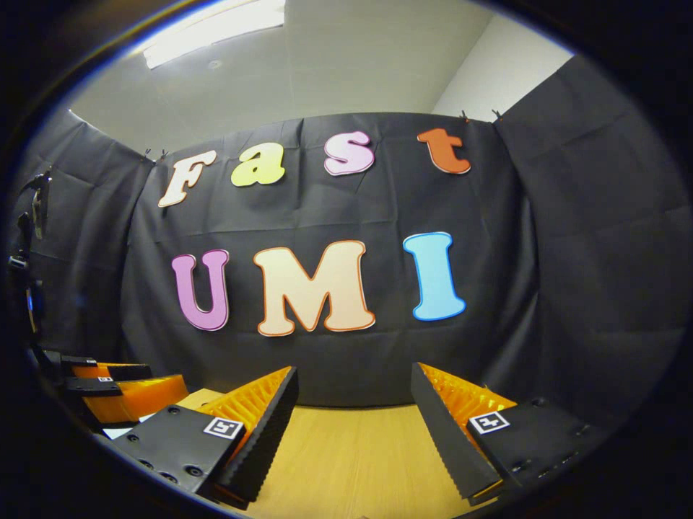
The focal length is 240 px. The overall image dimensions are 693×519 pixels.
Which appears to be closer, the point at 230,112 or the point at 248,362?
the point at 248,362

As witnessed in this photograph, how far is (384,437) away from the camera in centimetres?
45.7

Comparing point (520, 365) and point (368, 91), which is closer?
point (520, 365)

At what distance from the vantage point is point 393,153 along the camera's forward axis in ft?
2.634

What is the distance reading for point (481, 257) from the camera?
2.259 ft

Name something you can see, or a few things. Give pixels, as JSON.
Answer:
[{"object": "table", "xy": [353, 447]}]

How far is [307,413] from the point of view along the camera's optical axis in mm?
610

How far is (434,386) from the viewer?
10.6cm

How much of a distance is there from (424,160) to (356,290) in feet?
2.026

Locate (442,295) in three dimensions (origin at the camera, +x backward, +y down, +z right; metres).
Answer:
(-0.673, 0.129, 0.300)

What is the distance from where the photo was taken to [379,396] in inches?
24.50

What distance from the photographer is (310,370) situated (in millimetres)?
647

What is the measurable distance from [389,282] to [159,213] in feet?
3.444

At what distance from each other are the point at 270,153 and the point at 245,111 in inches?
65.01

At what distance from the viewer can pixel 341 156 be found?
81.5 centimetres

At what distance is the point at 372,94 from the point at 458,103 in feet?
2.778

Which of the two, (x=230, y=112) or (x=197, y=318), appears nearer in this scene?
(x=197, y=318)

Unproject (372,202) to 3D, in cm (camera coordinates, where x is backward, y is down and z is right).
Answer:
(-76.5, -22.3, 8.7)
